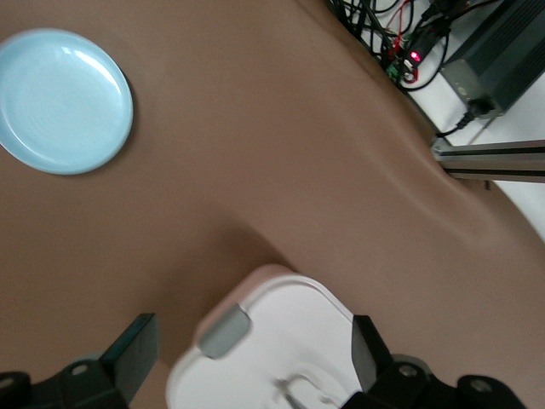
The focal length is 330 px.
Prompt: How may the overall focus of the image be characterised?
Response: Slightly soft

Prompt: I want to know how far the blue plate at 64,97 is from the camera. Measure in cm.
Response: ~45.0 centimetres

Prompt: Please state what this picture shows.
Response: The picture shows a robot gripper's black fingers above a brown-covered surface that holds a round plate and a white-topped container, with wiring visible in one corner.

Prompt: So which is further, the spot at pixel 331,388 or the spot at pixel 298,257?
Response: The spot at pixel 298,257

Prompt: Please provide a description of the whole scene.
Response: A smooth brown covering fills most of the view, with a light blue plate at the upper left and a white-lidded container with a grey latch at the bottom. Two black gripper parts enter from the lower edge. At the upper right, beyond the edge of the covering, there are tangled cables, a dark box-shaped device, a small red light and a metal bar.

